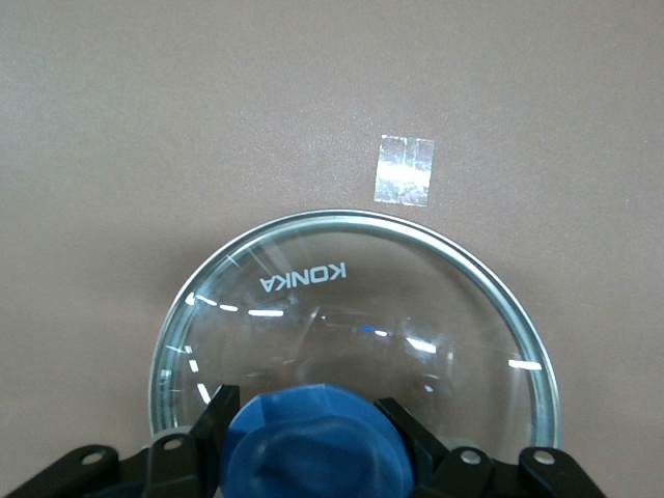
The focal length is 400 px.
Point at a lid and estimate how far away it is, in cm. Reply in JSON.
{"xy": [365, 303], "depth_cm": 17.7}
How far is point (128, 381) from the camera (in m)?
0.191
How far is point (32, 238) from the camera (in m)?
0.186
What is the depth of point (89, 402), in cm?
19.2
